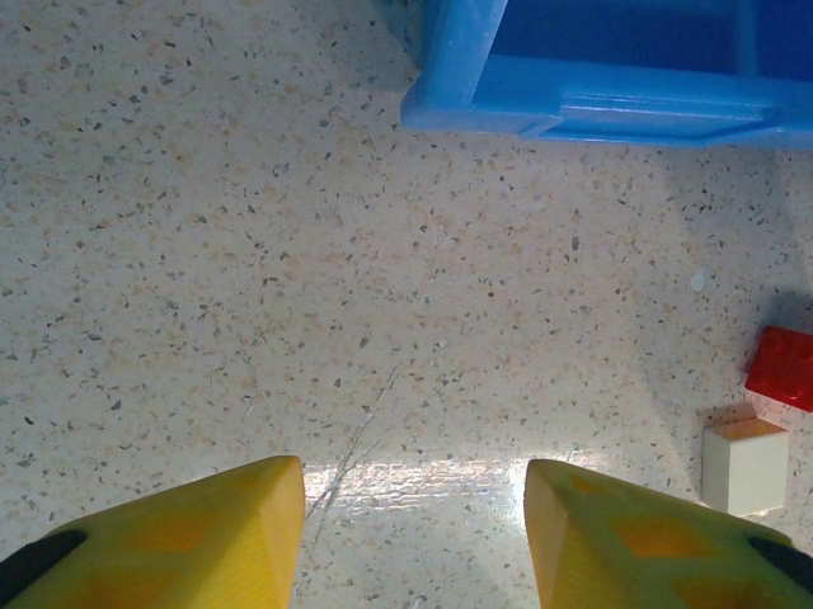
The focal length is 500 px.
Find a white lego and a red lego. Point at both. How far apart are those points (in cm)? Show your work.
White lego: at (746, 451), depth ≈ 21.8 cm
Red lego: at (780, 374), depth ≈ 21.5 cm
Difference across the image ≈ 3.7 cm
Depth difference = 21.8 - 21.5 = 0.3 cm
Distance = sqrt(difference across the image^2 + depth difference^2) = sqrt(3.7^2 + 0.3^2) = 3.7 cm
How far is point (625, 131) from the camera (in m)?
0.16
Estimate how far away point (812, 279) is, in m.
0.23
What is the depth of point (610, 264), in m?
0.21
